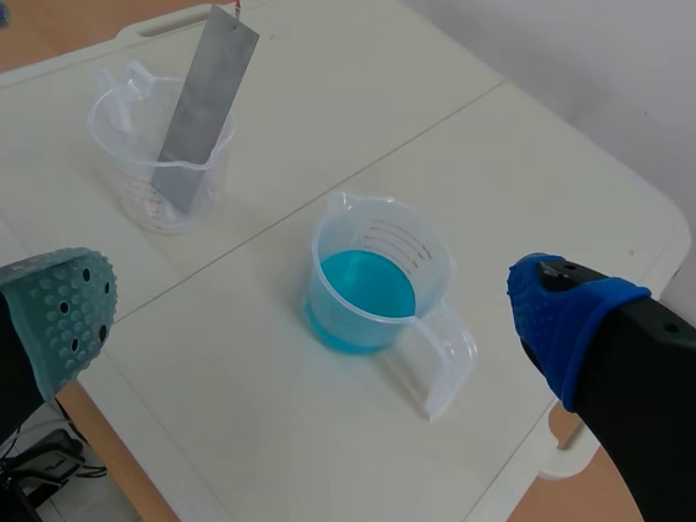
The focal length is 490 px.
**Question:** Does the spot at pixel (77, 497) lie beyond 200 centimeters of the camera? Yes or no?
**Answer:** No.

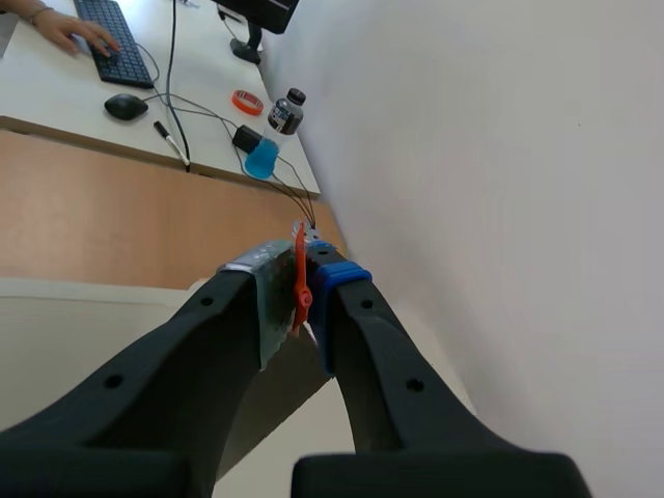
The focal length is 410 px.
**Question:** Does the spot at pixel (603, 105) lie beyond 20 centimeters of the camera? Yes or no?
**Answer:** Yes.

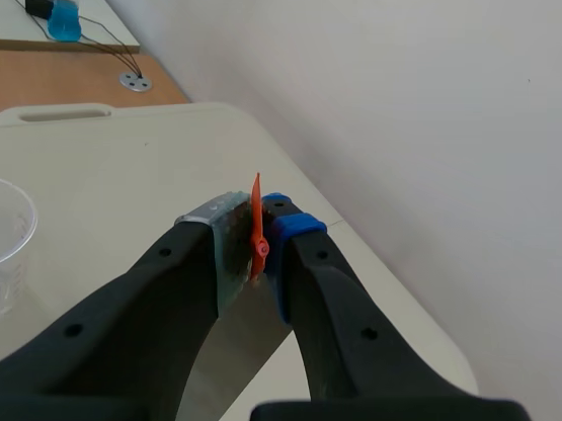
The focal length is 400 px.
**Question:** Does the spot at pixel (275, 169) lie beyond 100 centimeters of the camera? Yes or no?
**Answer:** No.

